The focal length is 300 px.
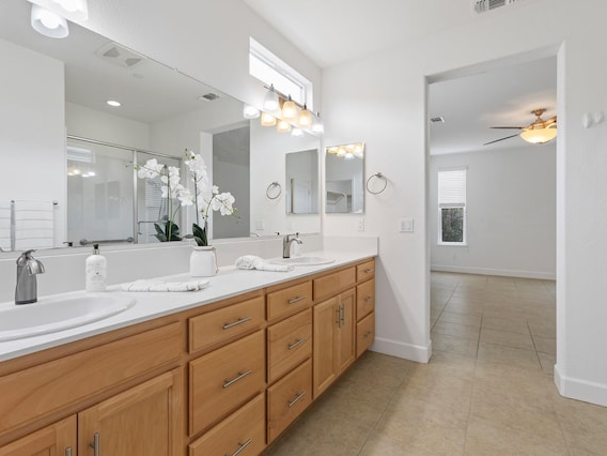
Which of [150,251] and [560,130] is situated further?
[560,130]

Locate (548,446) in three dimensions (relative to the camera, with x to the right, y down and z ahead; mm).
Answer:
(1264, 1126, 1541)

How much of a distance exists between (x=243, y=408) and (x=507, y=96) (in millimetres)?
4340

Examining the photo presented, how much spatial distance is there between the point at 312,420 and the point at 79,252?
1505 millimetres

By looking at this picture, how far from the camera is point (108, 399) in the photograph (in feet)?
2.76

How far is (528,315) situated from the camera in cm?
366

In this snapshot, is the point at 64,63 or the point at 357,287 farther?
the point at 357,287

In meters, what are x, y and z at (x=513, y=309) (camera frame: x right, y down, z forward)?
(2.73, 1.06, 3.89)

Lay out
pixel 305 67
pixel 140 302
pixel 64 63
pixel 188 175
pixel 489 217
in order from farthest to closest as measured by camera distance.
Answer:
pixel 489 217
pixel 305 67
pixel 188 175
pixel 64 63
pixel 140 302

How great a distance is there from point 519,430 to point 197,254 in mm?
2016

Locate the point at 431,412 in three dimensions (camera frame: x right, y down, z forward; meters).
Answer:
(0.78, 1.12, 1.83)

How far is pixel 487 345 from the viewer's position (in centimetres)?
281

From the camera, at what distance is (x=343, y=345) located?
2083 millimetres

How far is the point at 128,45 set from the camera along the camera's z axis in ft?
4.80

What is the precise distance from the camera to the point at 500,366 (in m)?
2.39

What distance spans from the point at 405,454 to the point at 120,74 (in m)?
2.33

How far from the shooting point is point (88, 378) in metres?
0.80

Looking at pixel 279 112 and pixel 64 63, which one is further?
pixel 279 112

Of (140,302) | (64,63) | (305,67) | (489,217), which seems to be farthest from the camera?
(489,217)

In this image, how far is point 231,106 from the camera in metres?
2.04

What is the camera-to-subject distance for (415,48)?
8.29ft

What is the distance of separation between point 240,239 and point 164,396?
1229 mm

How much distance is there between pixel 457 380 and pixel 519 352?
893mm
